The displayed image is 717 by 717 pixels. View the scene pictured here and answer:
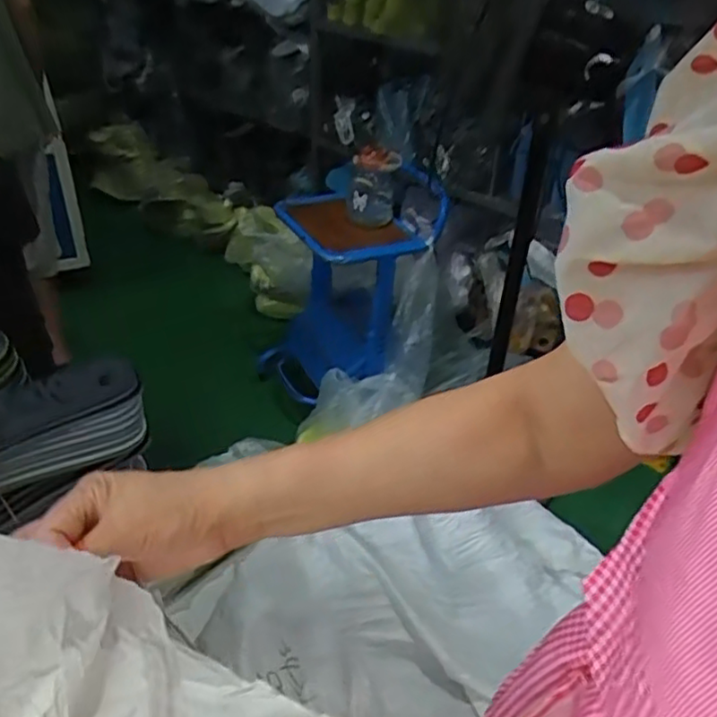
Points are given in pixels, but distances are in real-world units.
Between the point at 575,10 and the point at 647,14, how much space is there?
12.43 inches

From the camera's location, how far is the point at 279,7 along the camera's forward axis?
178.6 centimetres

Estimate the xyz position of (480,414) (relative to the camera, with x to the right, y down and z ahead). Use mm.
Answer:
(74, 34, 401)

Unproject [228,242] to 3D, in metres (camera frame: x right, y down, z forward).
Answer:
(-0.454, -0.407, 2.318)

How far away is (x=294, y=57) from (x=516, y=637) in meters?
1.568

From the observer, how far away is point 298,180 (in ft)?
7.381

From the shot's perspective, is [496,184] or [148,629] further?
[496,184]

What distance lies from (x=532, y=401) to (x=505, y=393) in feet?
0.060

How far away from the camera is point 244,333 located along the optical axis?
6.635ft

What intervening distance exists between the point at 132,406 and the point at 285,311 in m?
1.556

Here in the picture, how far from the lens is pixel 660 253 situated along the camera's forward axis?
0.233 metres

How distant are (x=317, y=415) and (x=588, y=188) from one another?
4.074ft

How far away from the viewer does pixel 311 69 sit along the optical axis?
187.7 cm

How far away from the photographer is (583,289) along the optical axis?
24.9 centimetres

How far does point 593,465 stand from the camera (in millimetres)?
392

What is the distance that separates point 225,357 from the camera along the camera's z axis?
1917mm

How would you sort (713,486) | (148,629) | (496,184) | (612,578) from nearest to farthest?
1. (713,486)
2. (612,578)
3. (148,629)
4. (496,184)

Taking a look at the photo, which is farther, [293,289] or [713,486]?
[293,289]

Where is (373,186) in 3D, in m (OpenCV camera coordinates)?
(0.033, -0.388, 1.495)

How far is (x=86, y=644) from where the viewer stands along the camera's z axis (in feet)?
1.039

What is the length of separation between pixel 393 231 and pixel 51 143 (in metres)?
0.920

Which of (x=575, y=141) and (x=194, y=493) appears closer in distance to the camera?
(x=194, y=493)

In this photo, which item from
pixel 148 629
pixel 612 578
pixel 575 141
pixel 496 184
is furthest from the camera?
pixel 496 184
